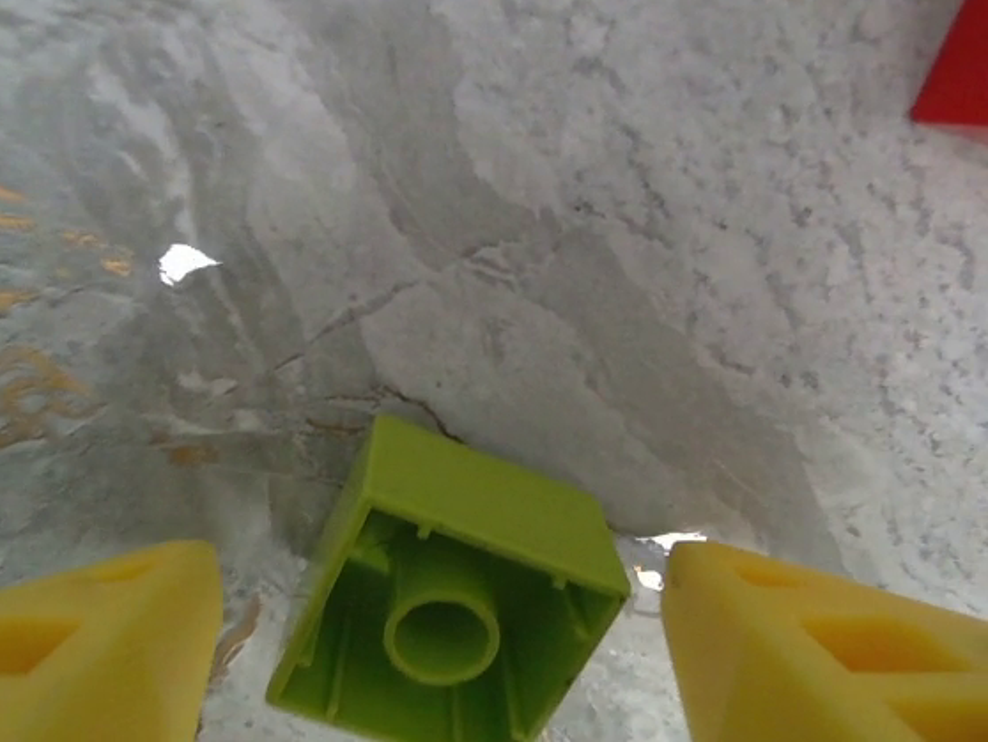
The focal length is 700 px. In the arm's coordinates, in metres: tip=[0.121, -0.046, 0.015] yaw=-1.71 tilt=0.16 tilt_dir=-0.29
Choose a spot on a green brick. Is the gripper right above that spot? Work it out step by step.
Green brick: pixel (466, 583)
Spot straight below the gripper: (439, 579)
Error right in the picture ≈ 0.003 m
Error up in the picture ≈ 0.009 m
Picture right, in the arm's axes = (cos(yaw), sin(yaw)) = (cos(-1.71), sin(-1.71)) = (-0.139, -0.990)
Picture up, in the arm's axes = (-sin(yaw), cos(yaw)) = (0.990, -0.139)
Move = error right * picture right + error up * picture up = 0.003 * (-0.139, -0.990) + 0.009 * (0.990, -0.139) = (0.008, -0.004) m
Target = tip + move = (0.121, -0.046) + (0.008, -0.004) = (0.129, -0.050) m
Distance to move = sqrt(0.008^2 + (-0.004)^2) = 0.009 m
Lined up (within 0.02 m)? 0.009 < 0.02, so yes
